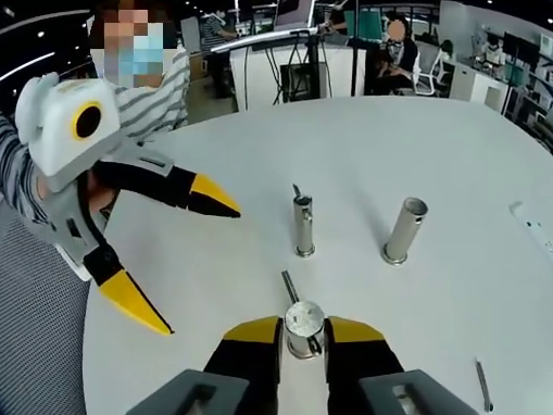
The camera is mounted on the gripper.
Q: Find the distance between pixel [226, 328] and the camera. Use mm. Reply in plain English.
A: Measured from the camera, pixel [226, 328] is 162 mm away.
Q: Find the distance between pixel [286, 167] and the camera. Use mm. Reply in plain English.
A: Measured from the camera, pixel [286, 167] is 307 mm away.
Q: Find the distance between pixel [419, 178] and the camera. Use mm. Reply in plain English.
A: Measured from the camera, pixel [419, 178] is 265 mm away.
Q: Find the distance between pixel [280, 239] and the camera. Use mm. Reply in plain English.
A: Measured from the camera, pixel [280, 239] is 221 mm away.
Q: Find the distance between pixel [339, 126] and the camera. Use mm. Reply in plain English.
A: Measured from the camera, pixel [339, 126] is 387 mm away.
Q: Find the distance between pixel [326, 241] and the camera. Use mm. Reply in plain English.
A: Measured from the camera, pixel [326, 241] is 213 mm away.
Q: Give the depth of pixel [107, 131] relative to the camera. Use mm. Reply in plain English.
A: Pixel [107, 131] lies at roughly 128 mm from the camera.
